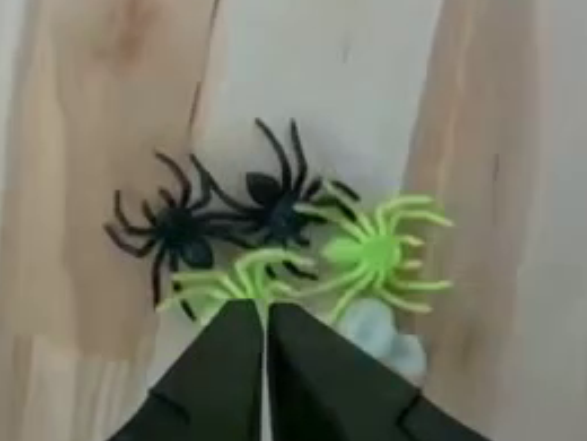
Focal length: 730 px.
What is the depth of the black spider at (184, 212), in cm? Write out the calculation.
Real span ≈ 2.4 cm
Opposite edges: (122, 250), (220, 190)
Apparent span = √((220 - 122)² + (250 - 190)²) = 115 px
Depth = focal length × real span / apparent span = 730 × 2.4 / 115 = 15.2 cm
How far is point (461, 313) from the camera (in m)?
0.154
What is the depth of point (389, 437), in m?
0.066
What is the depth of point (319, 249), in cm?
15.2
